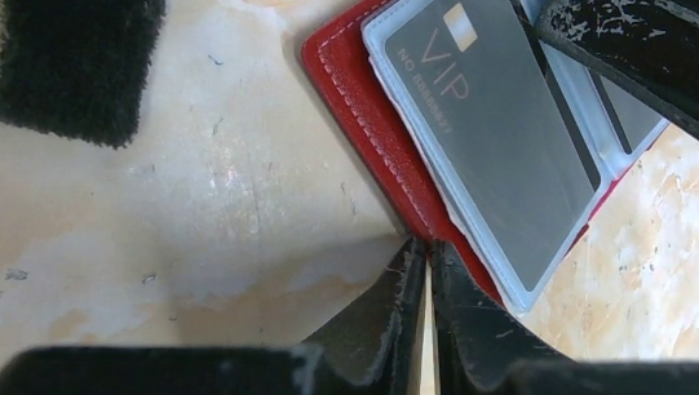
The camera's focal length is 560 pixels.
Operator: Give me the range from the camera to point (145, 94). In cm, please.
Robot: 11.9 centimetres.
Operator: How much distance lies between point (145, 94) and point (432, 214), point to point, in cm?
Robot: 7.4 centimetres.
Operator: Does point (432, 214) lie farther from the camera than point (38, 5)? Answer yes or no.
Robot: Yes.
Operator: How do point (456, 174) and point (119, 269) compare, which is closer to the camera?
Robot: Point (119, 269).
